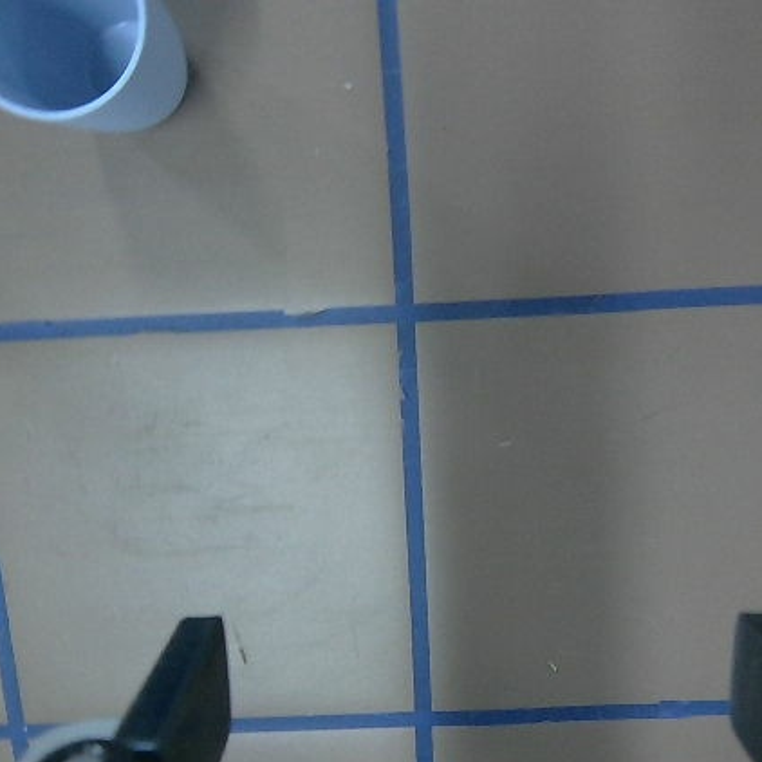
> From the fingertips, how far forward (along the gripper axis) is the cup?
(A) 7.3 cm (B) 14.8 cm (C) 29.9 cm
(C)
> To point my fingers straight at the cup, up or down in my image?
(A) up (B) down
(A)
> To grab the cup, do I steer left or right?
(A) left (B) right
(A)
